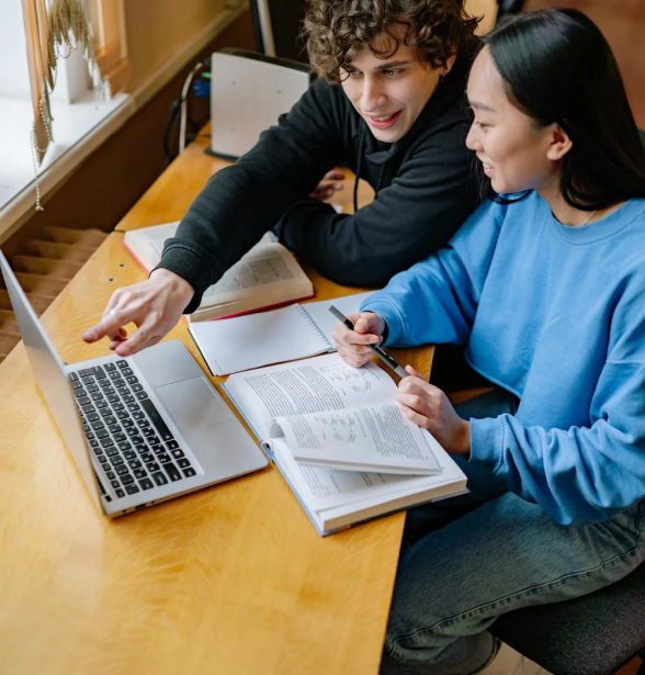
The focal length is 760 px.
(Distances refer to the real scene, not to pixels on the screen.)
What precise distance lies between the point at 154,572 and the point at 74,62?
4.34ft

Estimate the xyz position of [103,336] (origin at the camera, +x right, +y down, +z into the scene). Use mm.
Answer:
(-302, -2, 1054)

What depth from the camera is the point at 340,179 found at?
5.48 ft

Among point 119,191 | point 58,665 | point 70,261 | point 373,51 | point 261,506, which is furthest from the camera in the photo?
point 119,191

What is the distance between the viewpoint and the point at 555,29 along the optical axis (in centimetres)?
93

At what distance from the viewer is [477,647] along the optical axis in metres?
1.29

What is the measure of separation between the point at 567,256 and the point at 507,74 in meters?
0.27

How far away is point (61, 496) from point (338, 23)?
30.7 inches

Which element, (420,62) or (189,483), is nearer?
(189,483)

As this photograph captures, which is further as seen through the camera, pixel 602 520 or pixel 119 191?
pixel 119 191

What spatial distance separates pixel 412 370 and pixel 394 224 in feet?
1.08

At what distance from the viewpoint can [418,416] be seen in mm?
1001

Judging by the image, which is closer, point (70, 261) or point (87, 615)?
point (87, 615)

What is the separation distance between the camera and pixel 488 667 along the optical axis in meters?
1.52

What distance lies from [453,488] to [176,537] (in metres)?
0.34

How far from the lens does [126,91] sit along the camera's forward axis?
1897 millimetres

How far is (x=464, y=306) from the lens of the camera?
129 centimetres

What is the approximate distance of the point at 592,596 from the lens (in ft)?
3.47

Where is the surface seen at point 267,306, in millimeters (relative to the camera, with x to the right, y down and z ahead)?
(-94, -52, 1296)

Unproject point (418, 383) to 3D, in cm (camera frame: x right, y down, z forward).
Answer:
(13, 6, 104)

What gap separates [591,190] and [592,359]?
0.74 ft

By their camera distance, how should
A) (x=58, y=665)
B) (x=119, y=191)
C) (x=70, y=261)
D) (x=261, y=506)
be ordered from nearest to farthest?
(x=58, y=665) < (x=261, y=506) < (x=70, y=261) < (x=119, y=191)

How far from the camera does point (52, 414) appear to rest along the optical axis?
1018 mm
